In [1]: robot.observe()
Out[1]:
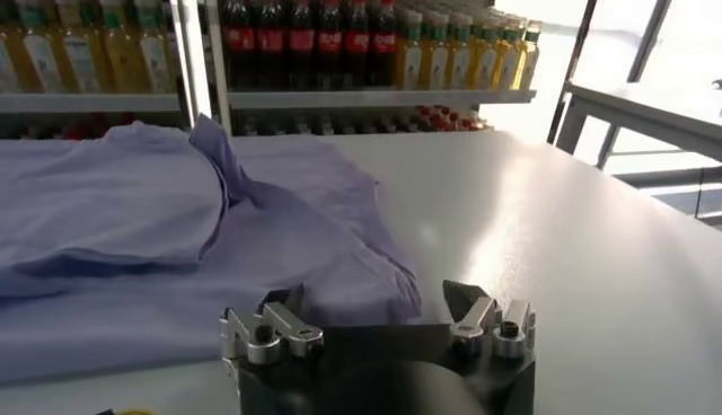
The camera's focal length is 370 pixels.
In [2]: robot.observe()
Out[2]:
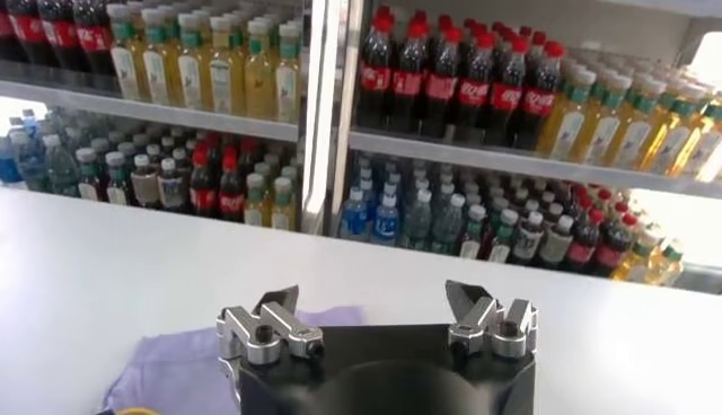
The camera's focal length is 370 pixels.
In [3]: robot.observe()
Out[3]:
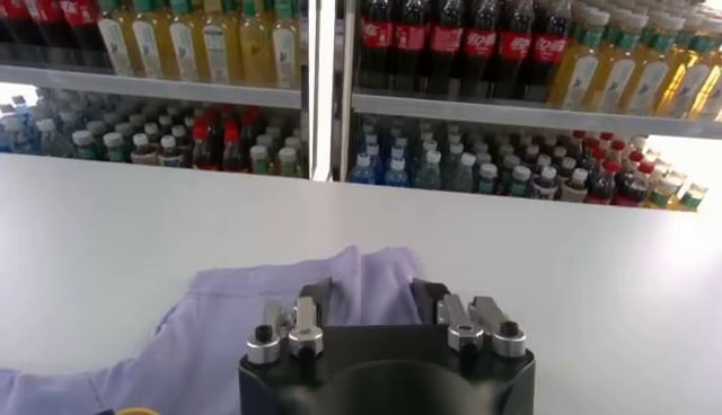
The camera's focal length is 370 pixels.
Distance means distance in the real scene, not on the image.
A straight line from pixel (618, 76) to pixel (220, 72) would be 840 millimetres long.
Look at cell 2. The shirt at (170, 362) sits 215 millimetres from the camera.
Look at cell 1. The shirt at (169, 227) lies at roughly 258 millimetres from the camera.
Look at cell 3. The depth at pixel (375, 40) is 748 millimetres.
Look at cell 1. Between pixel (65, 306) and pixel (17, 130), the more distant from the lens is pixel (17, 130).
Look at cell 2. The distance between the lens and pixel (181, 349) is 224 millimetres.
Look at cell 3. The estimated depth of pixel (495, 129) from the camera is 988 millimetres.
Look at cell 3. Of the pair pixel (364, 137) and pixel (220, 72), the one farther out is pixel (364, 137).
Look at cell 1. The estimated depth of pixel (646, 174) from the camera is 2384 millimetres.
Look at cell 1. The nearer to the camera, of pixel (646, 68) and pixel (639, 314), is pixel (639, 314).
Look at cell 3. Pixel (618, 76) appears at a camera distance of 765 millimetres.
